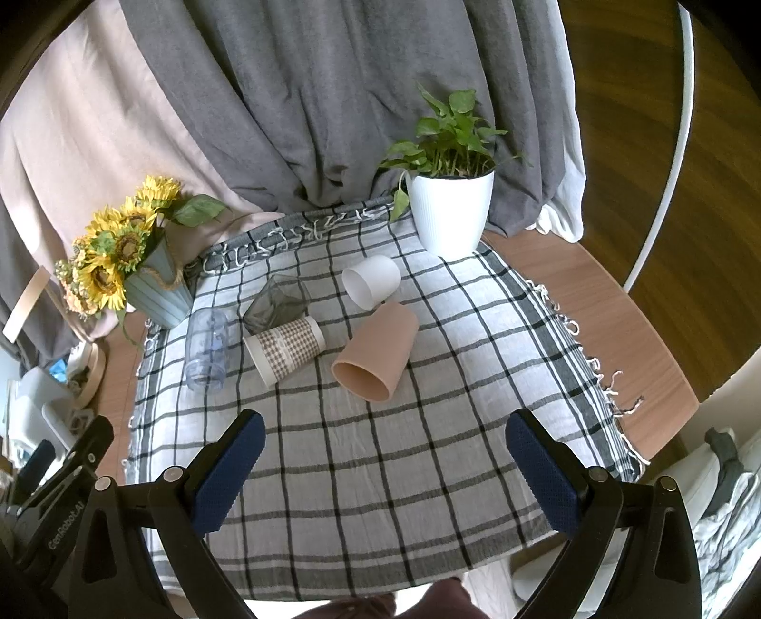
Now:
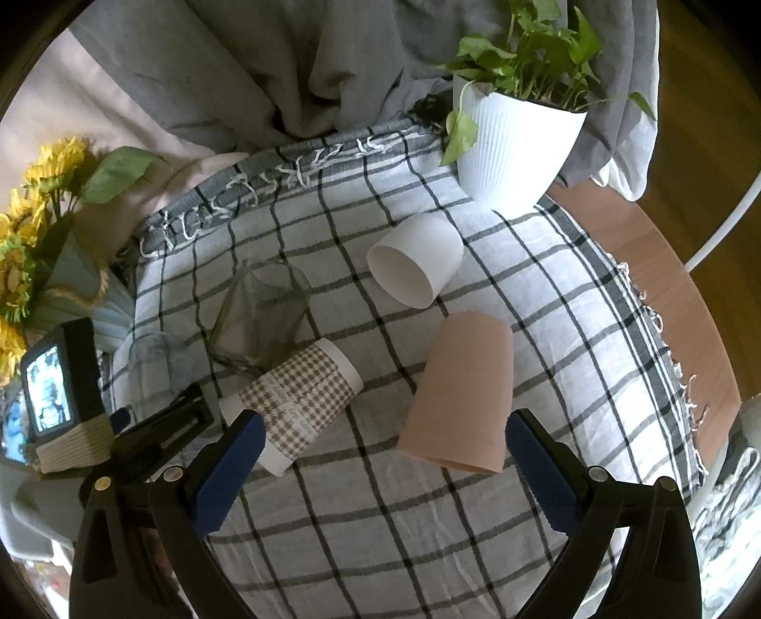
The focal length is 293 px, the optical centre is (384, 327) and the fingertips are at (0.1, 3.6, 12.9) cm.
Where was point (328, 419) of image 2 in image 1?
[302, 359]
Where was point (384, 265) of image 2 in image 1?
[349, 281]
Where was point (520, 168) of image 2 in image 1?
[446, 223]
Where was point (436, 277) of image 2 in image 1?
[377, 289]
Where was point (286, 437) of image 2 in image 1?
[277, 362]
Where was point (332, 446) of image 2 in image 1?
[303, 383]
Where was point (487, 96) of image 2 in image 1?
[415, 178]
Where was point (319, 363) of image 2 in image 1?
[303, 326]
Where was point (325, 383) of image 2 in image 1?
[304, 337]
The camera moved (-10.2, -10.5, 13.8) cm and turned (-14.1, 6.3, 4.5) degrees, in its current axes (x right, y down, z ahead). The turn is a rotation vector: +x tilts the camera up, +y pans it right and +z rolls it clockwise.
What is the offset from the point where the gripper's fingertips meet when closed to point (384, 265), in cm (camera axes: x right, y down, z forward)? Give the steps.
In image 1: (349, 281)
Lens distortion: small
Corrected for the turn = (349, 281) rotated by (14.1, -6.3, -4.5) degrees = (305, 205)
Parallax in x = 305 - 384 = -79 px
Pixels from centre = 305 - 384 = -79 px
Depth = (focal length * move right - pixels from centre * move ahead) / parallax = (293 * (-10.2) - (-79) * 13.8) / (-79) = (-2988.6 - (-1090.2)) / (-79) = -1898.4 / (-79) = 24.0 cm
Right of the camera = (x - centre x) * depth / focal length = (384 - 384) * 24.0 / 293 = 0.0 cm
Down from the camera = (y - centre y) * depth / focal length = (265 - 327) * 24.0 / 293 = -5.1 cm
From the fingertips = (right, down, depth) - fingertips = (0.0, -5.1, 24.0) - (0.1, 3.6, 12.9) = (-0.1, -8.7, 11.1) cm
Would closing now pinch that exact spot? no
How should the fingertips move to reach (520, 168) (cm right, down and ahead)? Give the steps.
In image 1: (446, 223)
Lens distortion: too large to triangulate
Estimated depth: about 23.7 cm
Right of the camera: about 13.5 cm
Down from the camera: about -15.7 cm
From the fingertips = (right, down, depth) - fingertips = (13.5, -15.7, 23.7) - (0.1, 3.6, 12.9) = (13.4, -19.3, 10.8) cm
Would closing now pinch that exact spot? no
